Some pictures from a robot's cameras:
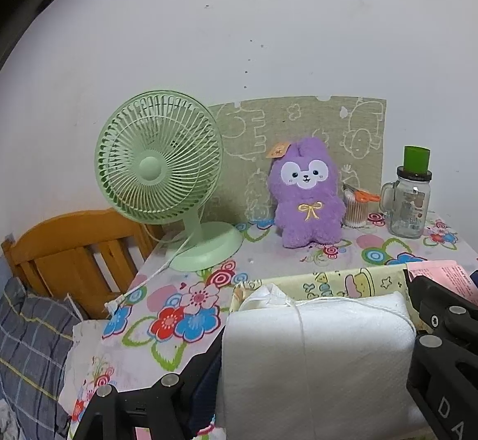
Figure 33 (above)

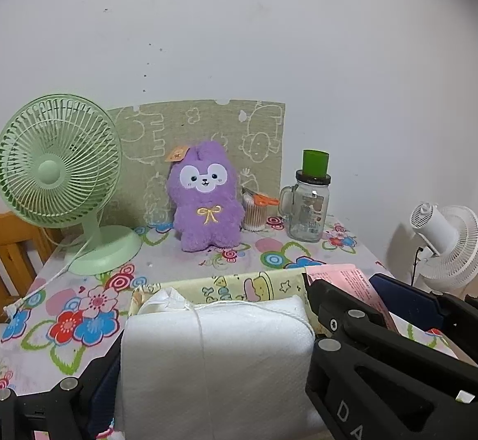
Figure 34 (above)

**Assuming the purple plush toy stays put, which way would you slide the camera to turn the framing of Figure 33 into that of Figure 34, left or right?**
right

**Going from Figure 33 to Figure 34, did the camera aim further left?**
no

